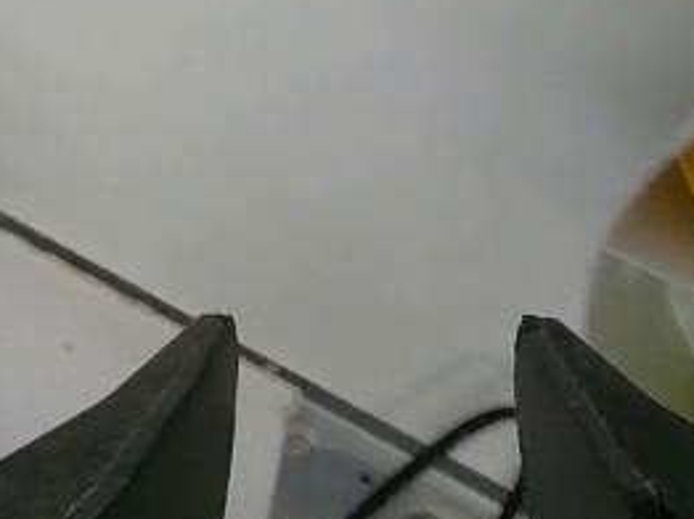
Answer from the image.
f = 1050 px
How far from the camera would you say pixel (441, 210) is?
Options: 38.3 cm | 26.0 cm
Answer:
38.3 cm
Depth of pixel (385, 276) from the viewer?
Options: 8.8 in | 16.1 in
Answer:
16.1 in
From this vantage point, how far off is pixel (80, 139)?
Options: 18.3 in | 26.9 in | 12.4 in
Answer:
18.3 in
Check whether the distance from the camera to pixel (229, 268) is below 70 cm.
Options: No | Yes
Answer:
Yes
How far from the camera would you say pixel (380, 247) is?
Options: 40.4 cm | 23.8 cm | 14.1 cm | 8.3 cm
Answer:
40.4 cm
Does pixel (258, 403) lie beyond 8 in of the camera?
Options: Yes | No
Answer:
Yes
